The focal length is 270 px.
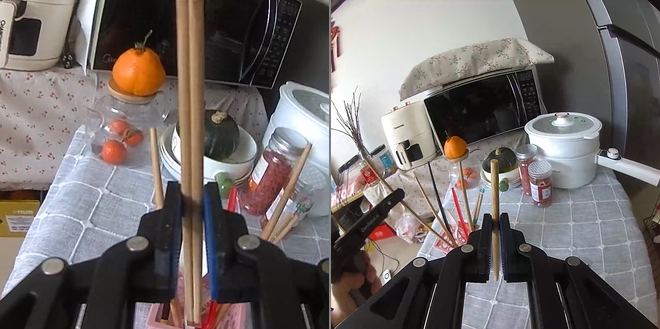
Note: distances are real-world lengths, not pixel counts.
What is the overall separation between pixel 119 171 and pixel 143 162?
0.170 feet

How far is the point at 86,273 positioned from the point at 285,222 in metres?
0.185

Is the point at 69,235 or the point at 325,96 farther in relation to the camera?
the point at 325,96

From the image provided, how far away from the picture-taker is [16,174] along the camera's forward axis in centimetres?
52.5

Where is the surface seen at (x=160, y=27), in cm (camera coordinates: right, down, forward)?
(-1.1, -24.9, 45.5)

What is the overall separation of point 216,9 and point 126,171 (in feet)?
1.144

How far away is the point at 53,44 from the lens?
477 millimetres

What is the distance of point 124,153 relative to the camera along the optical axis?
0.456 metres

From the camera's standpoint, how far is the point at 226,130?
0.436 m

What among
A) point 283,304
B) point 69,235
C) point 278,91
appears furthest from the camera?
point 278,91

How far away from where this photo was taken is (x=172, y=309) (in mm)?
209

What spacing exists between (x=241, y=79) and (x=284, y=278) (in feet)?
1.955

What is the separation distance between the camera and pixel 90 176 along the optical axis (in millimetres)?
419

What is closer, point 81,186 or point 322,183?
point 322,183

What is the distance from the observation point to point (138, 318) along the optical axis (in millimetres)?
267

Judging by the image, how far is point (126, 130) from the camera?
17.57 inches

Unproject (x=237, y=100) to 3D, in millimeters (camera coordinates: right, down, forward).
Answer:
(187, -162, 669)

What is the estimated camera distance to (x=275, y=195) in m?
0.404

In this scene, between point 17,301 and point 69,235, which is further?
point 69,235

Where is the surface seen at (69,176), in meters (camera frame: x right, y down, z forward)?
(-0.153, 0.023, 0.421)

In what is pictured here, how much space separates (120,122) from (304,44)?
25.07 inches

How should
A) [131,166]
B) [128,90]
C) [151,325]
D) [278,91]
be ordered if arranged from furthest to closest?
[278,91], [131,166], [128,90], [151,325]
